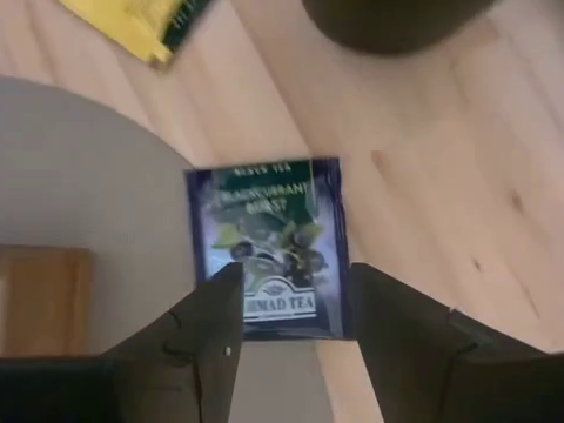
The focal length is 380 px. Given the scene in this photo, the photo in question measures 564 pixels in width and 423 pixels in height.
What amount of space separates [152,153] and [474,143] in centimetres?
13.9

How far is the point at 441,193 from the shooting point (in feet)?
0.532

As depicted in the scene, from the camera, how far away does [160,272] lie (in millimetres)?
168

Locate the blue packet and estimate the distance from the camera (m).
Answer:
(267,249), 0.159 m

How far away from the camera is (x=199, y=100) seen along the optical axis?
0.559 ft

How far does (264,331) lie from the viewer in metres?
0.155

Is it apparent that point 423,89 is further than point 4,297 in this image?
Yes

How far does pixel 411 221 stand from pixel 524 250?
1.83 inches

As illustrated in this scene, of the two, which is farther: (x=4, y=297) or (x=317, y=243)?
(x=317, y=243)

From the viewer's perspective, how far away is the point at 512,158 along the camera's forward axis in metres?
0.161

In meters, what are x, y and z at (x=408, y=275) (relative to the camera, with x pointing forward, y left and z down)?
(0.161, -0.053, 0.027)

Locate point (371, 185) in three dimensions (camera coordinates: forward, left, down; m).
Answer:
(0.164, -0.038, -0.011)

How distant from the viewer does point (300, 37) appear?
0.169m

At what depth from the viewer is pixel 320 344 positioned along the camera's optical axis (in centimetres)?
16.2

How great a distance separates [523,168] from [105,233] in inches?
7.18

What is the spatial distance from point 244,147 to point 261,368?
3.78 inches

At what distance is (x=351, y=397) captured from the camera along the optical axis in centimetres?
16.0
